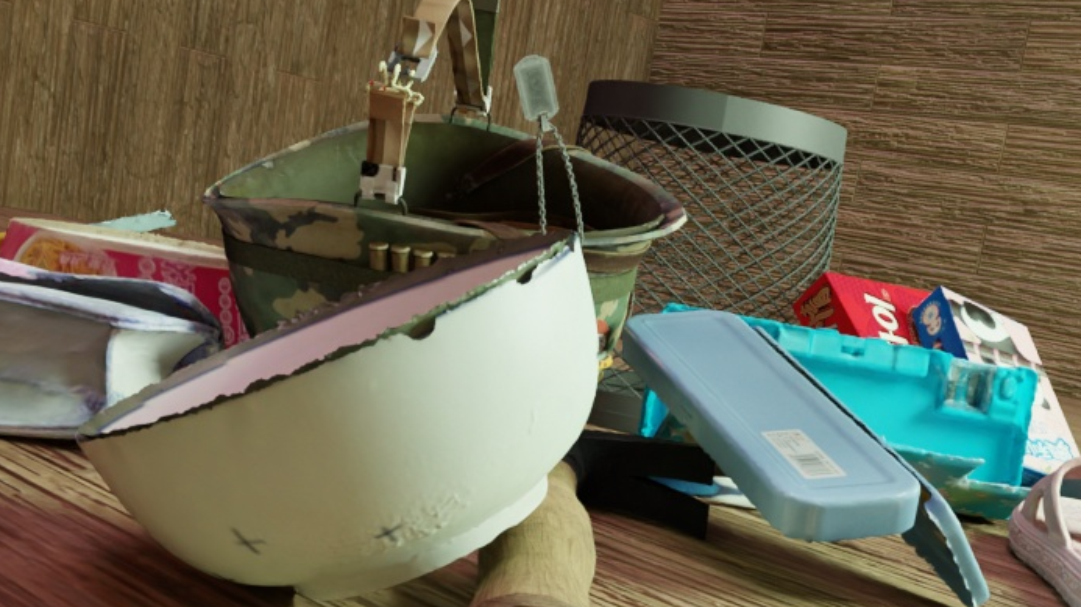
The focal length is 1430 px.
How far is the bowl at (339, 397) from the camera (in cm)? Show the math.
Edges: (115, 496), (593, 295)
Physical size ≈ 15.4 cm
Size in the image = √((593 - 115)² + (496 - 295)²) = 519 px
Depth = focal length × physical size / size in the image = 1430 × 15.4 / 519 = 42.4 cm
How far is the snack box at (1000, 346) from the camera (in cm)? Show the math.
Edges: (936, 287), (1065, 461)
Physical size ≈ 14.3 cm
Size in the image = √((1065 - 936)² + (461 - 287)²) = 217 px
Depth = focal length × physical size / size in the image = 1430 × 14.3 / 217 = 94.2 cm
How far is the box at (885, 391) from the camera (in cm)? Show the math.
Edges: (741, 320), (1036, 384)
Physical size ≈ 16.8 cm
Size in the image = √((1036 - 741)² + (384 - 320)²) = 302 px
Depth = focal length × physical size / size in the image = 1430 × 16.8 / 302 = 79.5 cm
